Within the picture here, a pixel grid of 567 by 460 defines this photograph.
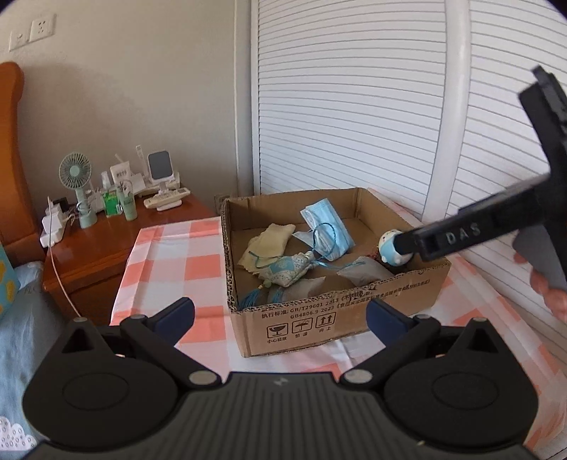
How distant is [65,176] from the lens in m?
0.53

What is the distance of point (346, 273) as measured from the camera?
32.7cm

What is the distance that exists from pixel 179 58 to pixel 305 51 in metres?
0.44

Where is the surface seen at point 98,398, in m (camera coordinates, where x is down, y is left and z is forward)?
(0.038, 0.043, 0.043)

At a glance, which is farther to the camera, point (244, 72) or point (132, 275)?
point (244, 72)

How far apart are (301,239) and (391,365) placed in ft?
1.11

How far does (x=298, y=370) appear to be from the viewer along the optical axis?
248 millimetres

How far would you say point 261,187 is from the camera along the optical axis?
1101mm

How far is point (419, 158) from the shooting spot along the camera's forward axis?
0.51m

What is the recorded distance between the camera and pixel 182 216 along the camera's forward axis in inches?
25.49

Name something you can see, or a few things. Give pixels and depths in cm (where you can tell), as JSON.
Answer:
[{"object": "bed", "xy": [21, 318]}, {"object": "blue face mask", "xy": [328, 226], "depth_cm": 37.6}, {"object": "cardboard box", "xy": [340, 318], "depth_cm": 25.4}, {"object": "tasselled sachet", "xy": [289, 271], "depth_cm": 30.9}, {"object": "yellowish cloth", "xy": [269, 241], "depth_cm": 38.6}, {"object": "wooden nightstand", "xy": [106, 248], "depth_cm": 52.3}]

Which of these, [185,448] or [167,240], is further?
[167,240]

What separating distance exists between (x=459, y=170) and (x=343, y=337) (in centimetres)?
38.7

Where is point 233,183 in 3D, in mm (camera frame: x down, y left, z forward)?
(-236, 200, 1108)

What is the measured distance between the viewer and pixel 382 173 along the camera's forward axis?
602 millimetres

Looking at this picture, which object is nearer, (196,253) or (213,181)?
(196,253)

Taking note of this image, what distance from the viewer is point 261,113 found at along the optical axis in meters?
0.92

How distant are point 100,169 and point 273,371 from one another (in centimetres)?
86.5
